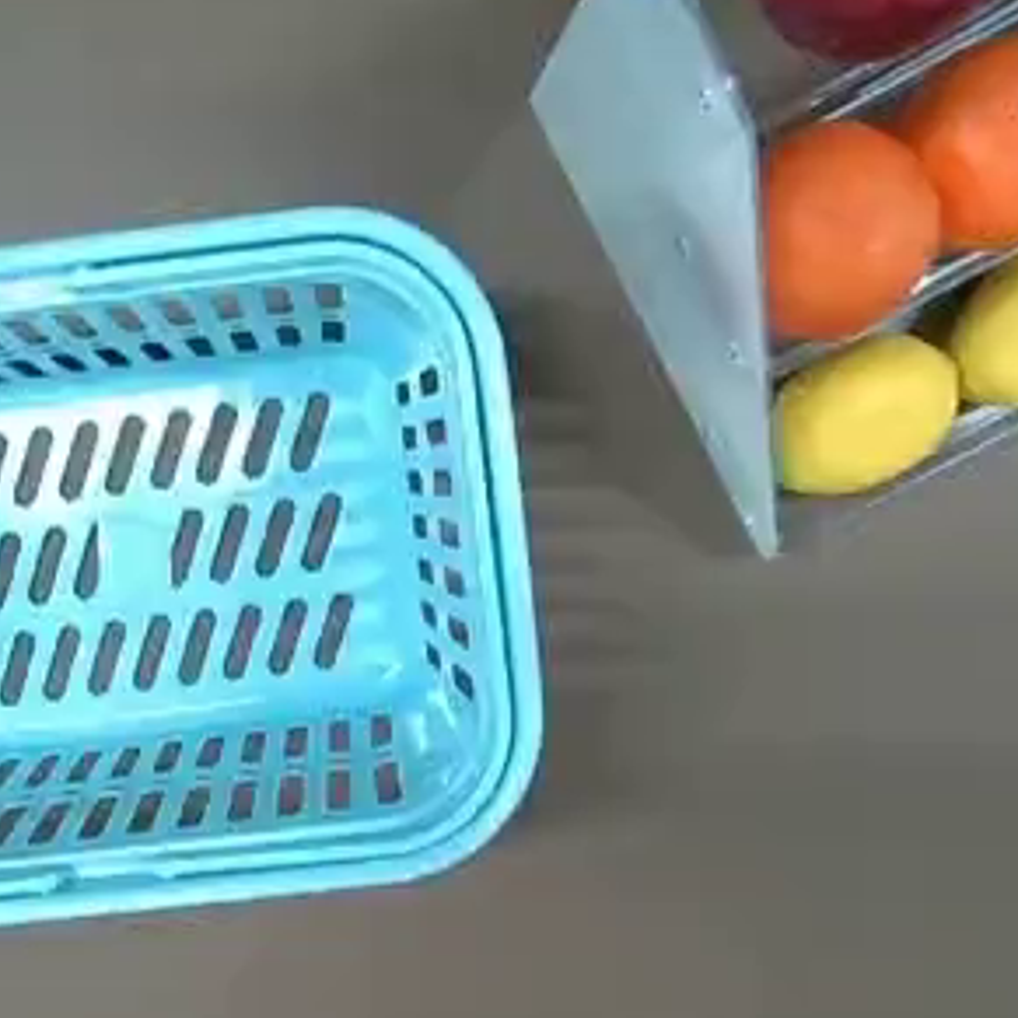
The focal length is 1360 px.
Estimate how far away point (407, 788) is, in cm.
51.5
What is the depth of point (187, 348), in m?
0.586
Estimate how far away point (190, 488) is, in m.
0.641
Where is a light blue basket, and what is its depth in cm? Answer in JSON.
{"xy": [71, 575], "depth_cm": 64.8}
